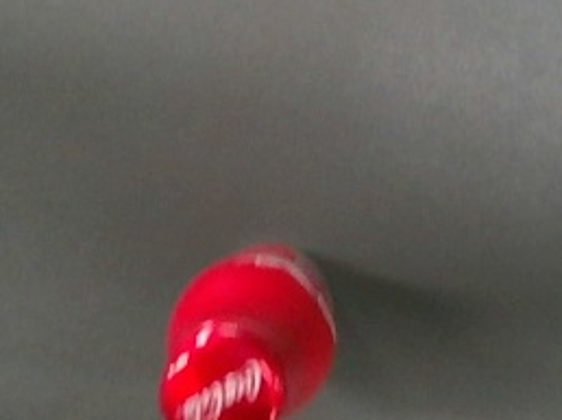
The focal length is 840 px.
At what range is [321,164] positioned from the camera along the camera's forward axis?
0.367m

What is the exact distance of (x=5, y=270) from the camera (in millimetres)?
369

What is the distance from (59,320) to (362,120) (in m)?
0.156

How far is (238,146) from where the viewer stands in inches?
14.46

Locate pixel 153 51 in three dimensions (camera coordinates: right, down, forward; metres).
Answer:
(-0.055, -0.070, 0.368)

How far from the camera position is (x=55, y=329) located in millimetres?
369

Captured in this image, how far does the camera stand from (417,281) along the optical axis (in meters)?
0.366

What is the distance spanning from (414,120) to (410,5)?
0.169ft

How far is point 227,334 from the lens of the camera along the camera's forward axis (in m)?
0.196

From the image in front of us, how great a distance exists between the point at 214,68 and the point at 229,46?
0.012 metres

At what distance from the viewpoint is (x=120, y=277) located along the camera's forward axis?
0.368 m

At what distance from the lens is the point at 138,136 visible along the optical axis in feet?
1.208

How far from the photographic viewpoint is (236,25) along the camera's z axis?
1.206 feet

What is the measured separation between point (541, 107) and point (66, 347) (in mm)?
232

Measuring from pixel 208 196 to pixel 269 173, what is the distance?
0.028 meters

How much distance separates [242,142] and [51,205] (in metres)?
0.087

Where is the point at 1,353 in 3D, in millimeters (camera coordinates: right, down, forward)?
(-119, 61, 369)

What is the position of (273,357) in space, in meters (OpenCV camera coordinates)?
(-0.002, 0.035, 0.199)
